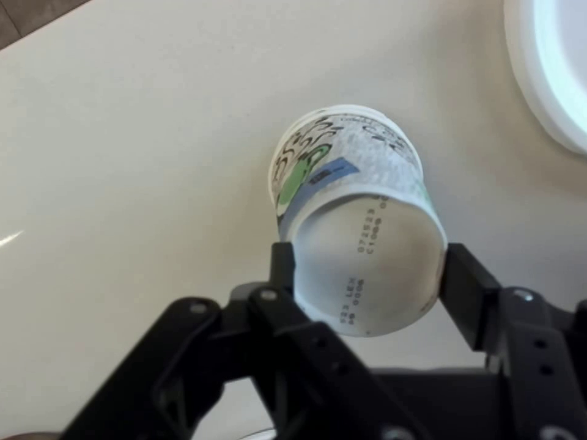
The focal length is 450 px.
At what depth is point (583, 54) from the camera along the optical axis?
264 mm

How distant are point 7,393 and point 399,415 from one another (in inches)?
15.93

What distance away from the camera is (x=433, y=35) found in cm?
26.3

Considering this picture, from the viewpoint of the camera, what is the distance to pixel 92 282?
32.7 cm

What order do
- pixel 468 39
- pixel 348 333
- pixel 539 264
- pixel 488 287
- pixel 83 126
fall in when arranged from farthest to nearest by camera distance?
pixel 539 264 → pixel 83 126 → pixel 468 39 → pixel 348 333 → pixel 488 287

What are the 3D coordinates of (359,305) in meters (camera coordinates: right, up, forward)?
(0.024, -0.032, 0.167)

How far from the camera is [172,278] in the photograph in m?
0.32

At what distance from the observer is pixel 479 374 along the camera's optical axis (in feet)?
0.32

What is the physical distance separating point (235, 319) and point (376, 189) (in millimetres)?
67

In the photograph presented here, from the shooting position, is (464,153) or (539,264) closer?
(464,153)

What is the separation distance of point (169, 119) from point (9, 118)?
10.3 cm

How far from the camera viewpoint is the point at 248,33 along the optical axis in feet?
0.86

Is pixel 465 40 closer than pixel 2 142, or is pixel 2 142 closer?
pixel 465 40

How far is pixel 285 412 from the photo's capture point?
10.4 cm

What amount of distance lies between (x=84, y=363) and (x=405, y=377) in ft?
1.09

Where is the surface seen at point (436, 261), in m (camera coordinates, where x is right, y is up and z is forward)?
(0.050, -0.015, 0.160)

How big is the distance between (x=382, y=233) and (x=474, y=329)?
0.04 metres

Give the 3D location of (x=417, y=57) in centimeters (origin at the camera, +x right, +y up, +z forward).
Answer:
(7.3, 9.6, 26.8)

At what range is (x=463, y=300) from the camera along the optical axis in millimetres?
146

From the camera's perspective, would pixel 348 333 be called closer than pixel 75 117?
Yes

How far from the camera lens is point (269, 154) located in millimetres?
290

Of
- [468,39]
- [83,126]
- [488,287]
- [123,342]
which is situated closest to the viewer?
[488,287]

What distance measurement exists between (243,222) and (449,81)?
157 millimetres
